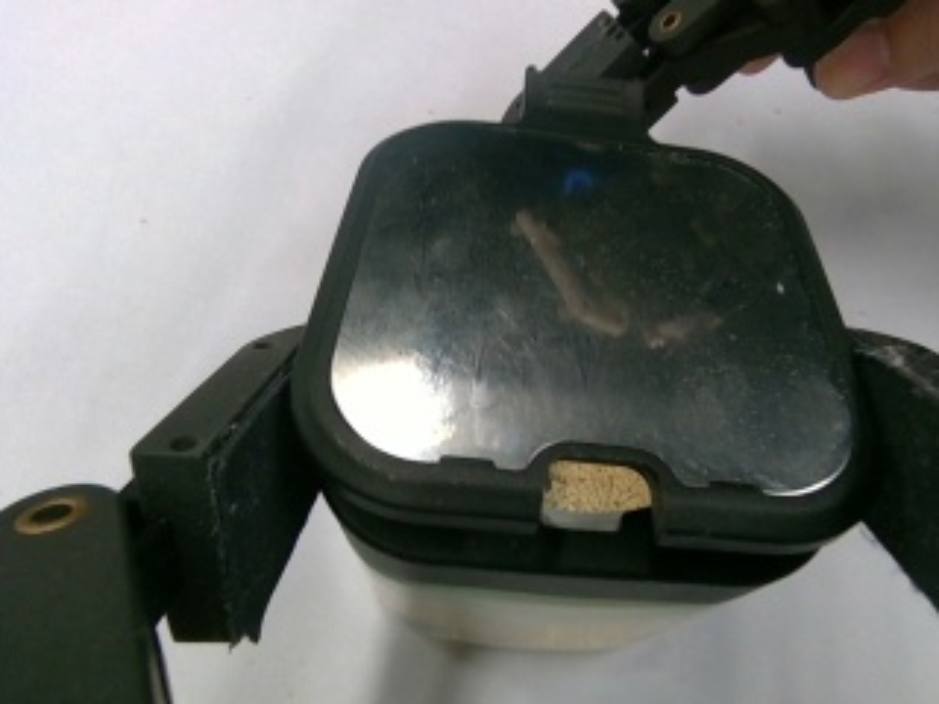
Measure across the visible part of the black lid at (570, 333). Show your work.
Physical span ≈ 6.7 cm
Edge pixels: (314, 312), (847, 357)
Apparent span = √((847 - 314)² + (357 - 312)²) = 535 px
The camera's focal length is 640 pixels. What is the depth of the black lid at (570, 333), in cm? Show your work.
Distance from the camera = focal length · physical span / apparent span = 640 · 6.7 / 535 = 8.0 cm
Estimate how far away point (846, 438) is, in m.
0.076
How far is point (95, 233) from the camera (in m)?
0.203
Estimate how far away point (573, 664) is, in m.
0.151
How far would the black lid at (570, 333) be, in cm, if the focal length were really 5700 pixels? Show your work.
Distance from the camera = focal length · physical span / apparent span = 5700 · 6.7 / 535 = 71.4 cm
